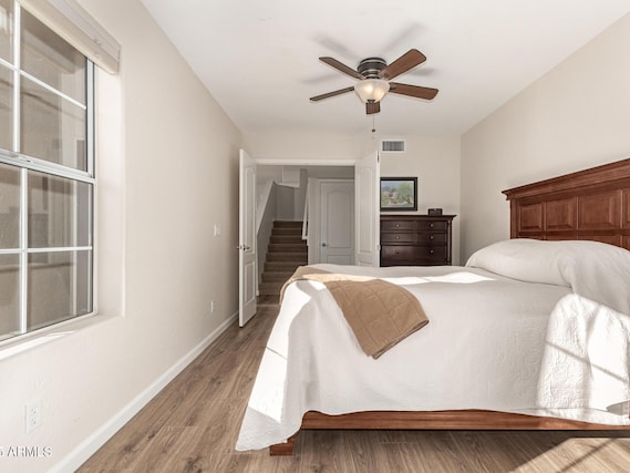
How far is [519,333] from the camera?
178cm

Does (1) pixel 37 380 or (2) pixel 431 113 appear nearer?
(1) pixel 37 380

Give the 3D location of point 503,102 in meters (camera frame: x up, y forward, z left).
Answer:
(1.43, 3.91, -2.01)

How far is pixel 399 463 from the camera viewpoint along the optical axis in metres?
1.73

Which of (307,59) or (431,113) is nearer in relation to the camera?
(307,59)

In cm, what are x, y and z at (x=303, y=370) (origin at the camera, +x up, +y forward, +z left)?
(-63, 177, 5)

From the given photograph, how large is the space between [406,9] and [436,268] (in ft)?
5.90

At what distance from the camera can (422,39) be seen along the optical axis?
8.79 feet

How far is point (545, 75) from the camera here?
322 centimetres

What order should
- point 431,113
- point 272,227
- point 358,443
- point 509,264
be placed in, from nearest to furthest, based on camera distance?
point 358,443 < point 509,264 < point 431,113 < point 272,227

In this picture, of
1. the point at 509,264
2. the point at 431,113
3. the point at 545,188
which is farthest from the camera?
the point at 431,113

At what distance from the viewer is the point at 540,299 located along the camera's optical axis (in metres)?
1.82

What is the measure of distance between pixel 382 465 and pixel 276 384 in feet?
2.02

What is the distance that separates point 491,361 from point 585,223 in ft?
4.72

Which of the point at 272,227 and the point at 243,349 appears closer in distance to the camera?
the point at 243,349

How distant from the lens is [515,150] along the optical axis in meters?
3.72

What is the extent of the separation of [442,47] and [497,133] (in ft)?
5.64

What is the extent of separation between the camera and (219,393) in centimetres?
251

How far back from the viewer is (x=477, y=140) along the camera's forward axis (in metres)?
4.63

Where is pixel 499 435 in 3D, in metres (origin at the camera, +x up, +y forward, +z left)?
(-1.06, 1.94, -0.98)

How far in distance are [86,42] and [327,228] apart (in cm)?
591

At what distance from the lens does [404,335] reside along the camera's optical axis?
175 cm

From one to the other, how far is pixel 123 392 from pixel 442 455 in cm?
172
